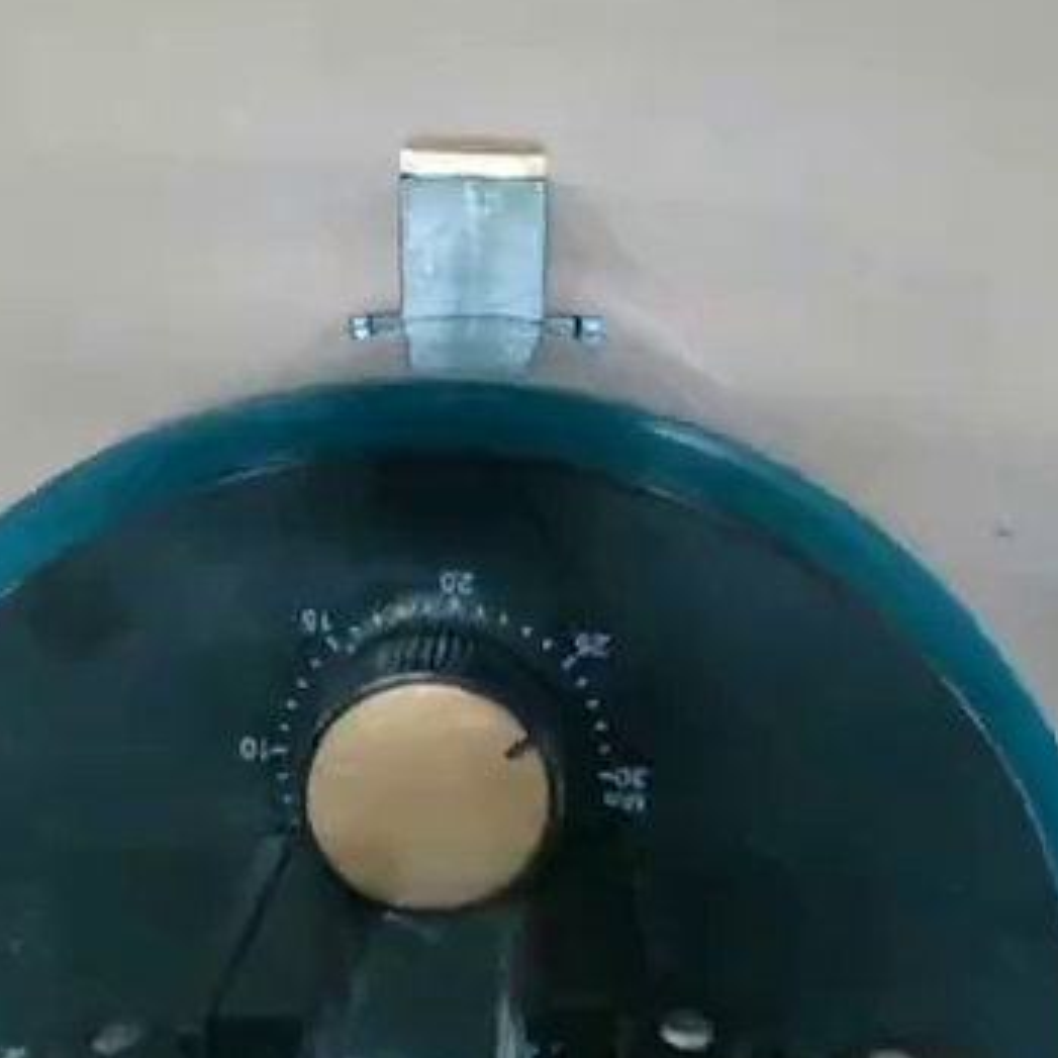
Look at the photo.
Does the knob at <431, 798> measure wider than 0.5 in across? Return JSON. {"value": true}
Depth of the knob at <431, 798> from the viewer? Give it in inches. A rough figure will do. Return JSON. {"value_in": 6}
